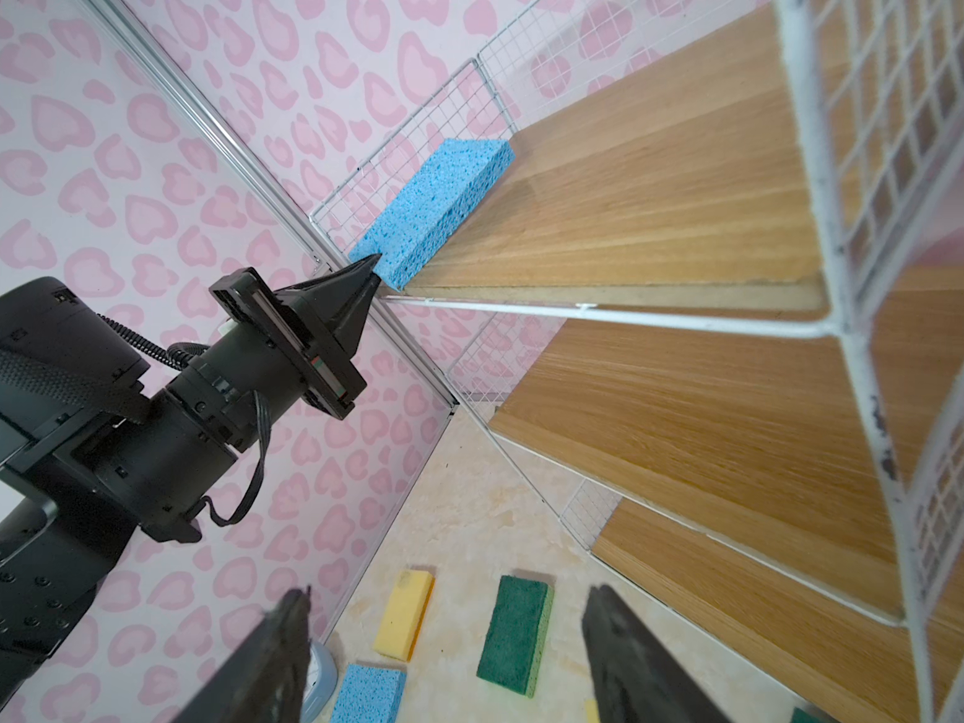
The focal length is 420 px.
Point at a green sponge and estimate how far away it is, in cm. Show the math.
Position in the image: (512, 653)
Opposite edges: (488, 628), (543, 641)
Size in pixels = √((543 - 488)² + (641 - 628)²) = 57 px
True size ≈ 7.1 cm
Depth = focal length × true size / size in pixels = 420 × 7.1 / 57 = 52.3 cm
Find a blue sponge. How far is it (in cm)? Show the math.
Position in the image: (467, 166)
Opposite edges: (374, 272), (488, 140)
Size in pixels = √((488 - 374)² + (272 - 140)²) = 174 px
True size ≈ 11.8 cm
Depth = focal length × true size / size in pixels = 420 × 11.8 / 174 = 28.5 cm
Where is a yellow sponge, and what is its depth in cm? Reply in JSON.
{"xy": [413, 586], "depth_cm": 65.6}
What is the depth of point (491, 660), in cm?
50.0
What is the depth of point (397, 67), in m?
0.495
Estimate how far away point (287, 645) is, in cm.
8.1
